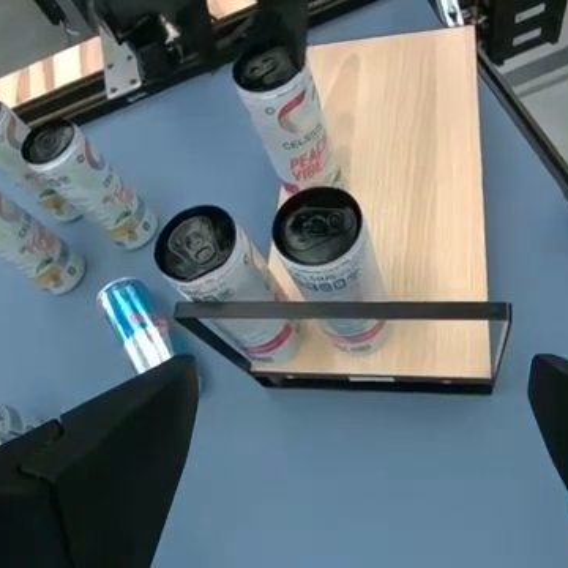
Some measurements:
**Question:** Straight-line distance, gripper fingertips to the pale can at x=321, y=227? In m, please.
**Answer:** 0.201

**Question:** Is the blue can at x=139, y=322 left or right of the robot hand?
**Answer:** left

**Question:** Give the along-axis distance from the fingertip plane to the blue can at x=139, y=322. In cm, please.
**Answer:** 33.7

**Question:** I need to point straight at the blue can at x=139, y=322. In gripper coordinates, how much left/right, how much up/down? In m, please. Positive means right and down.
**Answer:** -0.176, 0.135

